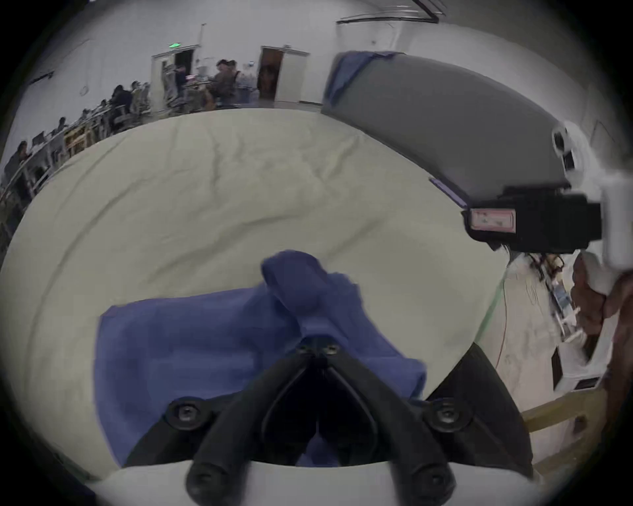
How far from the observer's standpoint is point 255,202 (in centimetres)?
28.2

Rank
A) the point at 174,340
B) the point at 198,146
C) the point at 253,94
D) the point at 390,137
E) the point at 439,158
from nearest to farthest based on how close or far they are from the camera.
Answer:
the point at 174,340, the point at 198,146, the point at 439,158, the point at 390,137, the point at 253,94

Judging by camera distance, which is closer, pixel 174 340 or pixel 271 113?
pixel 174 340

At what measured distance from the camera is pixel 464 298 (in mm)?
245

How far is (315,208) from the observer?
30.1 cm

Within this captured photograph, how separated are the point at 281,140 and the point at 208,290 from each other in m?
0.511

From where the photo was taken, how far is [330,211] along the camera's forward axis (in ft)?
0.999

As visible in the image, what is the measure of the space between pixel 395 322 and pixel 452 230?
1.025 ft

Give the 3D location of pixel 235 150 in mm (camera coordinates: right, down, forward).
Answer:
(-208, -266, 407)

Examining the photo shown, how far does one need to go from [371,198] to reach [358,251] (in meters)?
0.165

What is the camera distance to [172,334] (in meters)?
0.111

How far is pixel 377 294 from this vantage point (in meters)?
0.221

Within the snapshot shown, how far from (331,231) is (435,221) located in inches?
10.72

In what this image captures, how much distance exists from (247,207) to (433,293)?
30.9 centimetres

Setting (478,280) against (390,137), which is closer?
(478,280)

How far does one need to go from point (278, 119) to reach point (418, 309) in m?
0.933

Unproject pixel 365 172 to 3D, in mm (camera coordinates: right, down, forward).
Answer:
(129, -214, 456)

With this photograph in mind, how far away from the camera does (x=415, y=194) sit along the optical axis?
0.440m

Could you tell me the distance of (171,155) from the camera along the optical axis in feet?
1.156

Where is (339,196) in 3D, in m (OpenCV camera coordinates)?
(0.043, -0.109, 0.343)

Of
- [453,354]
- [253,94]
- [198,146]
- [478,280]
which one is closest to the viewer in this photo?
[453,354]

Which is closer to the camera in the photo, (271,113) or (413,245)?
(413,245)

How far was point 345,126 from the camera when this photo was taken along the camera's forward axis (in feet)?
2.873
